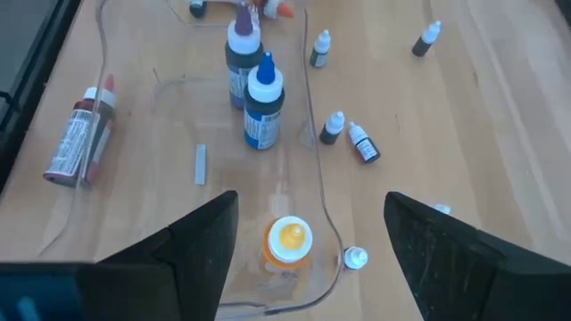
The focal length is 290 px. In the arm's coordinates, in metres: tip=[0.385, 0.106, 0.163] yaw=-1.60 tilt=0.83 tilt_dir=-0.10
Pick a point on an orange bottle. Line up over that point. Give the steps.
Orange bottle: pixel (288, 242)
Where the gripper would land: (292, 245)
Offset right in the image: about -0.003 m
Offset up in the image: about 0.001 m
Image right, in the arm's axes = (cos(yaw), sin(yaw)) = (cos(-1.60), sin(-1.60)) = (-0.029, -1.000)
Image up, in the arm's axes = (-sin(yaw), cos(yaw)) = (1.000, -0.029)
Move = offset right * image right + offset up * image up = -0.003 * (-0.029, -1.000) + 0.001 * (1.000, -0.029) = (0.001, 0.003) m
New position = tip + move = (0.385, 0.106) + (0.001, 0.003) = (0.386, 0.109) m
Distance to move = sqrt(0.001^2 + 0.003^2) = 0.003 m
Lined up already (within 0.02 m)? 0.003 < 0.02, so yes
